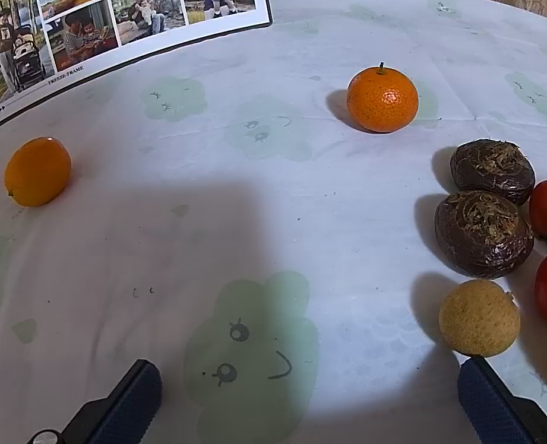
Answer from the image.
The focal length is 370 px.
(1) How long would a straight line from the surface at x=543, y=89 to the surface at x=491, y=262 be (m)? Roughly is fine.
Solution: 0.23
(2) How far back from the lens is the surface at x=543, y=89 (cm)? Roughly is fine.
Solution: 23
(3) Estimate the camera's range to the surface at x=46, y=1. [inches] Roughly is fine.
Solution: 9
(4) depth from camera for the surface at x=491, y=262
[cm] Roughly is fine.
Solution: 11
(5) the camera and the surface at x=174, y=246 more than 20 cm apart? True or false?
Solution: false
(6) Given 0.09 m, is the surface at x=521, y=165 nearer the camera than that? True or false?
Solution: false
